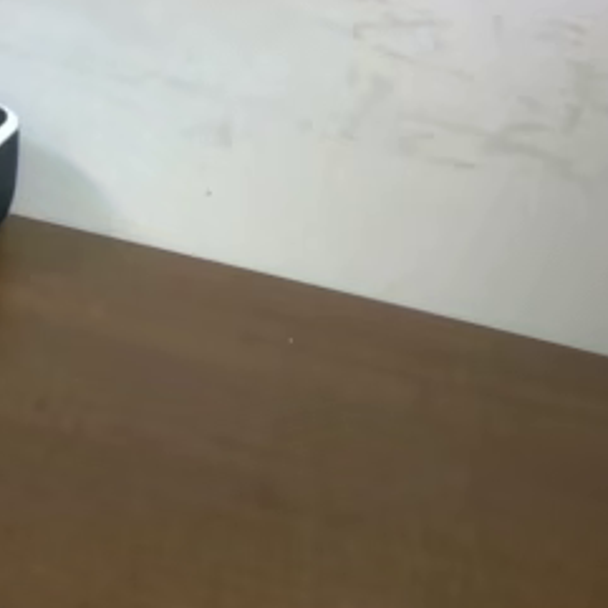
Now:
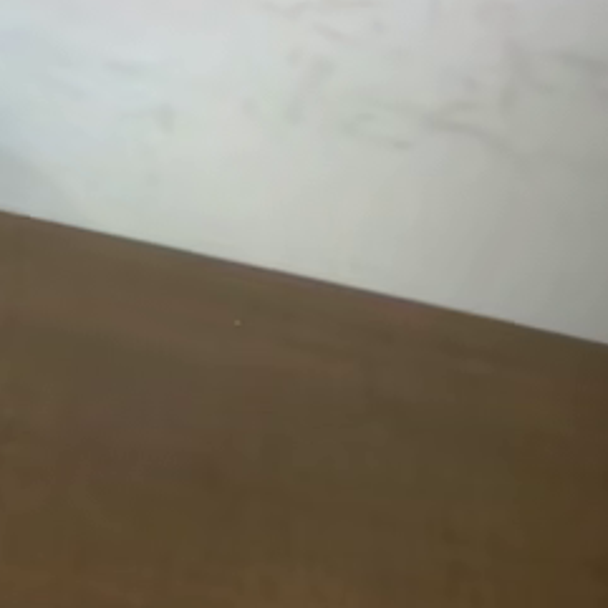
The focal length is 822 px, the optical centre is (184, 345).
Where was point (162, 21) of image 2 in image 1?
[222, 40]
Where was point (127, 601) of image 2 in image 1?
out of view
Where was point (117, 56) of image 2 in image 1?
[176, 74]
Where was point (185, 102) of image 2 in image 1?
[243, 119]
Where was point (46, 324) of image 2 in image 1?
[101, 337]
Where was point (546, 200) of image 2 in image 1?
out of view
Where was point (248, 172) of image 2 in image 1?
[304, 191]
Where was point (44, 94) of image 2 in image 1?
[103, 110]
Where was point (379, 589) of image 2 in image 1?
out of view
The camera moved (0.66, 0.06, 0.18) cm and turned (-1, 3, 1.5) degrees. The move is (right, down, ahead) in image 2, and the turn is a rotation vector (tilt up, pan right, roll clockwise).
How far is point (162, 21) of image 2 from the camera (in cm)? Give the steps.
Match in image 1: (222, 40)
Lens distortion: small
With the camera's turn undone = (222, 40) rotated by (1, -3, -1.5) degrees = (171, 23)
Disparity in x = 171 - 162 = 9 px, too small to triangulate
Depth by eye ≈ 56.1 cm
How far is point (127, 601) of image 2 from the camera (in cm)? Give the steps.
Match in image 1: out of view, so can't triangulate
Depth by eye ≈ 32.1 cm
